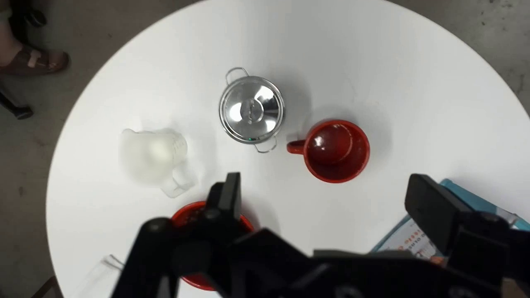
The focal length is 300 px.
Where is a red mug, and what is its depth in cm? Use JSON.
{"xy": [336, 151], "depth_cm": 50.0}
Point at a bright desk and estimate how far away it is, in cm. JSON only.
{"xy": [397, 62], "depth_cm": 46.7}
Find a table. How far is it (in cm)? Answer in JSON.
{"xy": [372, 62], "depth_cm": 47.1}
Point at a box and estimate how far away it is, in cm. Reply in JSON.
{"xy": [414, 238], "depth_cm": 45.5}
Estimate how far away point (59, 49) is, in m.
1.369
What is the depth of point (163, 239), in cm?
9.8
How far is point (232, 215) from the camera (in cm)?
11.8
